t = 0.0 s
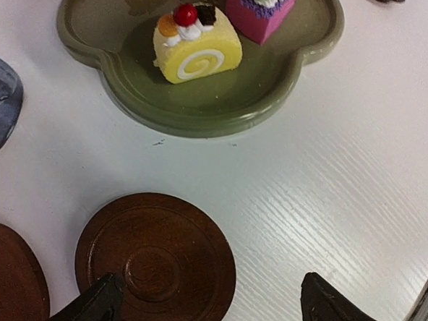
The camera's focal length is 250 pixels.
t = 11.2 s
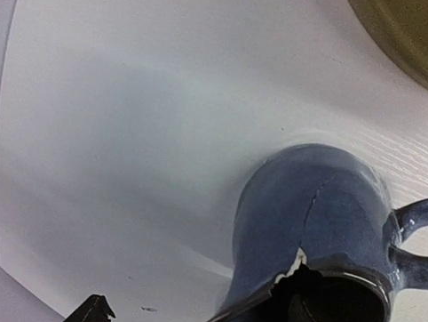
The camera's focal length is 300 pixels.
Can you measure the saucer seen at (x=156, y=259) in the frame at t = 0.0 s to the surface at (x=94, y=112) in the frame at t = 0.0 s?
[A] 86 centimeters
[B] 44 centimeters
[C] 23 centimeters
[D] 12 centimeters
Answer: D
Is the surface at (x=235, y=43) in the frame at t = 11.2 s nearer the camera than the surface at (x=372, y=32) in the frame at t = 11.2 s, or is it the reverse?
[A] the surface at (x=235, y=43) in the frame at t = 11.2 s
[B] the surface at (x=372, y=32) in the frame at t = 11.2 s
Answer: B
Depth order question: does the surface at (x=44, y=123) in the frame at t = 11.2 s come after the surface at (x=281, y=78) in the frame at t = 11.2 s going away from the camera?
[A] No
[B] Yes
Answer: B
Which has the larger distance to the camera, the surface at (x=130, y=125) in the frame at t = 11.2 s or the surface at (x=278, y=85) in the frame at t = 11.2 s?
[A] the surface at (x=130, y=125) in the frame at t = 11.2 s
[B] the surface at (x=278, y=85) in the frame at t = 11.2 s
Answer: A
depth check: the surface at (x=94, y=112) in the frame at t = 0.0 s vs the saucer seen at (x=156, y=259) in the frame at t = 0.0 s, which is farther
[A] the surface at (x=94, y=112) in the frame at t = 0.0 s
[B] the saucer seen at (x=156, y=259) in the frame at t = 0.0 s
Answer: A
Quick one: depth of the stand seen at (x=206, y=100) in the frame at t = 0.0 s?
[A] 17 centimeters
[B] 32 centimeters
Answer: A
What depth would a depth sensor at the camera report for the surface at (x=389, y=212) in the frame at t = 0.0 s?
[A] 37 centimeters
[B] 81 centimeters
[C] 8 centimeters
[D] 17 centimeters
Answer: D
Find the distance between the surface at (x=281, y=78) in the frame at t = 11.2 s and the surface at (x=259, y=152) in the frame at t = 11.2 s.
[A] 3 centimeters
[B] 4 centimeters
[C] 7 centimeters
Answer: B
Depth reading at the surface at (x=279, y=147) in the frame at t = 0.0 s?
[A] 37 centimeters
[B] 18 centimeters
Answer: B
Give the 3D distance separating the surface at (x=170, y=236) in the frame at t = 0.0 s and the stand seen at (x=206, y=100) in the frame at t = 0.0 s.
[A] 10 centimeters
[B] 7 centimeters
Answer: A
